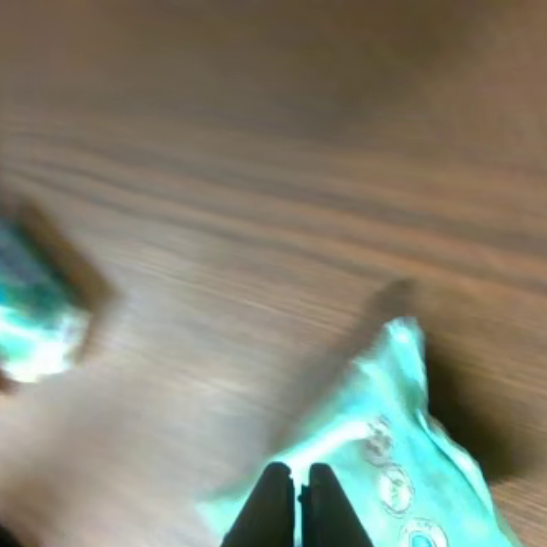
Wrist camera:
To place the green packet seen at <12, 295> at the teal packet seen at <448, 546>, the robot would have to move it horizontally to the right in the image.
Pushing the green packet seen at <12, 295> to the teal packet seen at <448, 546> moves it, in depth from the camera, closer
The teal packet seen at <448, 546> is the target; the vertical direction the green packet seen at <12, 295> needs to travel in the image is down.
